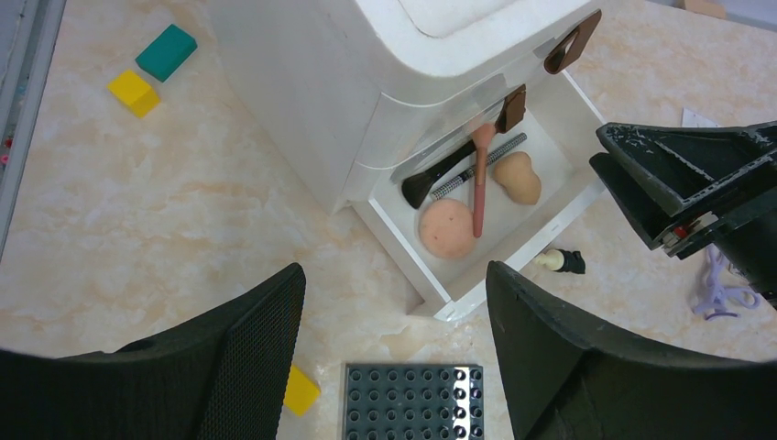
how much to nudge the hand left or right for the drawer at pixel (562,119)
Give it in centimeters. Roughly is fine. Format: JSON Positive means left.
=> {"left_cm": -18}
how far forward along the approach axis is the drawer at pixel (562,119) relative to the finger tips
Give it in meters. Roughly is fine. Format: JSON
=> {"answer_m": 0.27}
